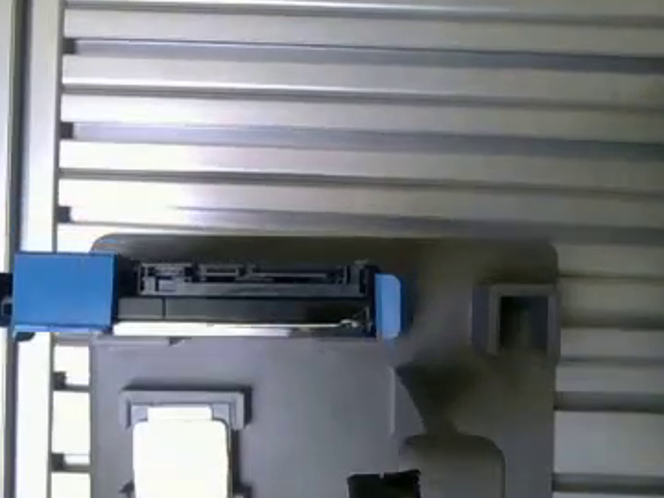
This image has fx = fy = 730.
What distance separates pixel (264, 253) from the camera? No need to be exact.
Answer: The camera is 343 millimeters from pixel (264, 253).
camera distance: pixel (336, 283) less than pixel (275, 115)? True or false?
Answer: true
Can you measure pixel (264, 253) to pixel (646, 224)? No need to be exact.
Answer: Just about 183 millimeters.
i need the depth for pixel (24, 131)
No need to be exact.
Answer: 357 millimeters, roughly.
